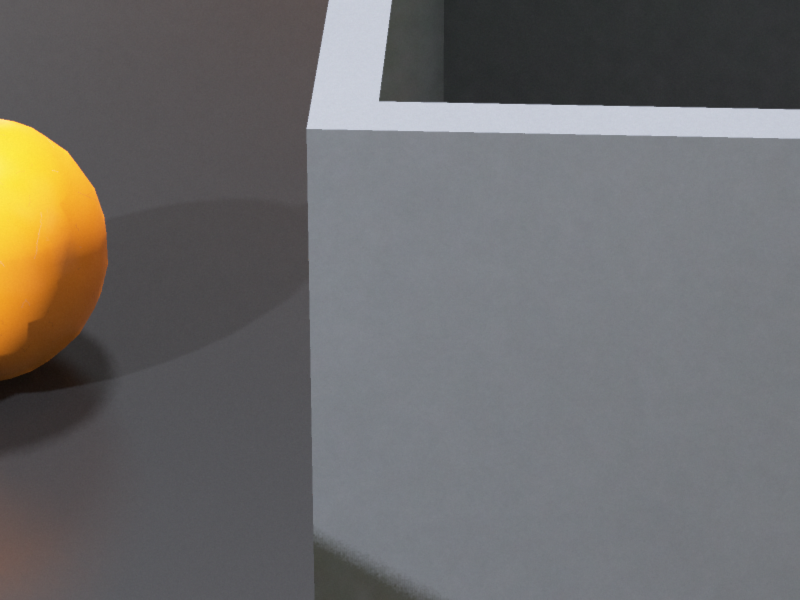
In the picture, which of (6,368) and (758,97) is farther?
(6,368)

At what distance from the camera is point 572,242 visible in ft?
1.310

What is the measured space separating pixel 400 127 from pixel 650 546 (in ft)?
0.227

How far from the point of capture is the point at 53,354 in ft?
2.517

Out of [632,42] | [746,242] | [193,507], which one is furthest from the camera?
[193,507]

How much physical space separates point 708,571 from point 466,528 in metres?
0.033

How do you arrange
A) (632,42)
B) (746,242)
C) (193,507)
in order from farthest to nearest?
(193,507), (632,42), (746,242)

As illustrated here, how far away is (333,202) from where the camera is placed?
0.398 m

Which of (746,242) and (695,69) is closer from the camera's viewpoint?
(746,242)

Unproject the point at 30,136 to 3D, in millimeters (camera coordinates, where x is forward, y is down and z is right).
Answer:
(764, -40, -90)

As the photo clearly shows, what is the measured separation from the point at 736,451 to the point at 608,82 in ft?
0.850

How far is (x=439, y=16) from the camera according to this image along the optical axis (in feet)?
2.067

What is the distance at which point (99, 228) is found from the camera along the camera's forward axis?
0.766m

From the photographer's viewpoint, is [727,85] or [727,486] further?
[727,85]

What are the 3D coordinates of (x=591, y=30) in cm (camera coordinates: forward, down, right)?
(65.8, -5.6, 4.0)

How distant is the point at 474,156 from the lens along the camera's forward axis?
1.294 feet

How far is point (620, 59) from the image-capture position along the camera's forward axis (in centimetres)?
66.1

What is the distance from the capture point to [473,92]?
66.6 cm

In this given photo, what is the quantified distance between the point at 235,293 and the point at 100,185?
0.246ft

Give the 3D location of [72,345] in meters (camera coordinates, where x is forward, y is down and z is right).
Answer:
(0.795, 0.011, -0.083)

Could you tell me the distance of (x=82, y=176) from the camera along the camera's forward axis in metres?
0.768

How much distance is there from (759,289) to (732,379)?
1.4cm

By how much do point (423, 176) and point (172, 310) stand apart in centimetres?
42.0
